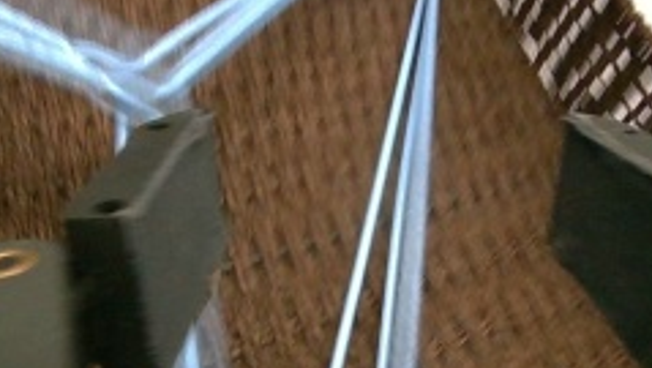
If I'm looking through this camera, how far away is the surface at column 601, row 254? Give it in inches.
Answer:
approx. 4 in
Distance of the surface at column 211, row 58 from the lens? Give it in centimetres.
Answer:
approx. 26 cm
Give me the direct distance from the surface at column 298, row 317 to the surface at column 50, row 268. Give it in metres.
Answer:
approx. 0.14 m
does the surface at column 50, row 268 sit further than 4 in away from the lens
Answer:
nope
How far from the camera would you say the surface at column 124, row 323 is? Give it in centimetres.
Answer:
approx. 8 cm
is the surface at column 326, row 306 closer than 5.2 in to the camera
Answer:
nope
